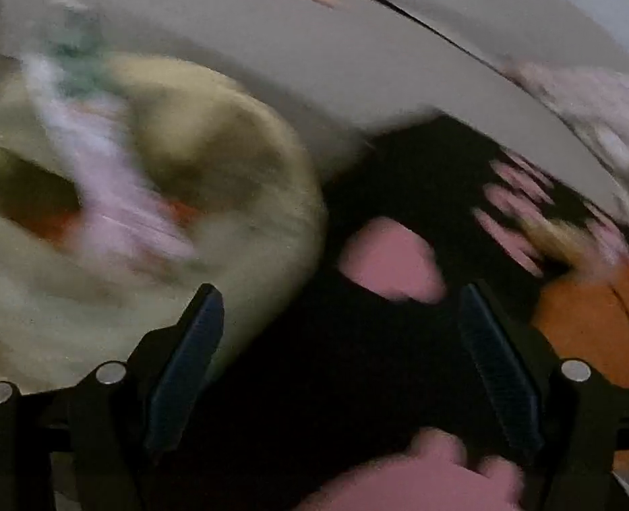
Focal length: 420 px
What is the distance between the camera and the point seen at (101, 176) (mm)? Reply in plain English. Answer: Somewhere near 208mm.
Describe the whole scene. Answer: A two-fingered gripper reaches over a black fabric item with pink designs lying on a pale surface. To the left is a soft, pale yellowish-green container or bag with a blurry whitish-pink item in it, and something orange is at the right edge. The picture is slightly blurred.
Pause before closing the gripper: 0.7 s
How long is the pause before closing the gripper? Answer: 0.7 s
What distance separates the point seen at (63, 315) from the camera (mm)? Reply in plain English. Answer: It's about 157mm away.
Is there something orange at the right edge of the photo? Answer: Yes, part of an orange item shows at the right edge.
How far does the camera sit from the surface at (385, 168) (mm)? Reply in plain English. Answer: The depth is 390mm.
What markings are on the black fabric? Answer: It has pink shapes on it, including a rounded patch and part of a figure with small bumps on top.
